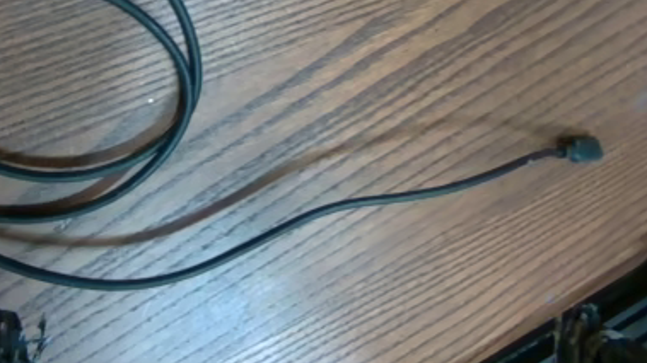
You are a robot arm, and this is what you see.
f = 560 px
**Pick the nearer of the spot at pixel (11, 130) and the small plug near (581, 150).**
The spot at pixel (11, 130).

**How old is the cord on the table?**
The photo can't show how old the cord is.

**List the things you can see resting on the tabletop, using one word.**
Cable

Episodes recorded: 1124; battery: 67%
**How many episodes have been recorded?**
1124 episodes

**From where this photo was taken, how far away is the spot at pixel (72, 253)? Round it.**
0.21 m.

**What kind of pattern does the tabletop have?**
Dark streaky wood grain

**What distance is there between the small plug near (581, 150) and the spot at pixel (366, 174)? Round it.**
0.12 m.

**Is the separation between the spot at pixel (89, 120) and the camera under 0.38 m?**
Yep.

